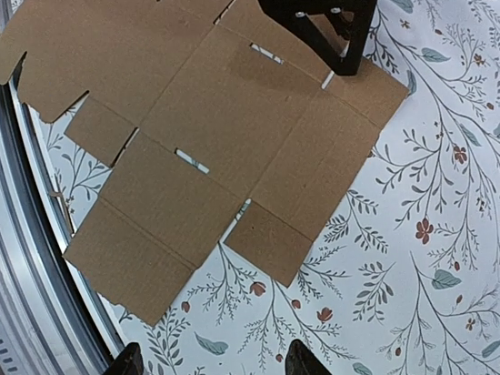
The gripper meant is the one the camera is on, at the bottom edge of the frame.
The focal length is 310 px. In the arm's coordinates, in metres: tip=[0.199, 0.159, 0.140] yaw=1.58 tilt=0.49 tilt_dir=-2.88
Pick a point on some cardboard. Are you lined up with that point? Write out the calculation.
Cardboard: pixel (175, 79)
Where the gripper would land: (237, 275)
Offset right in the picture ~ -0.045 m
Offset up in the picture ~ 0.152 m
Picture right, in the arm's axes = (cos(yaw), sin(yaw)) = (cos(1.58), sin(1.58)) = (-0.009, 1.000)
Picture up, in the arm's axes = (-sin(yaw), cos(yaw)) = (-1.000, -0.009)
Move = offset right * picture right + offset up * picture up = -0.045 * (-0.009, 1.000) + 0.152 * (-1.000, -0.009) = (-0.152, -0.046) m
New position = tip + move = (0.199, 0.159) + (-0.152, -0.046) = (0.047, 0.113) m
Distance to move = sqrt((-0.152)**2 + (-0.046)**2) = 0.159 m
Lined up (within 0.02 m)? 0.159 >= 0.02, so no
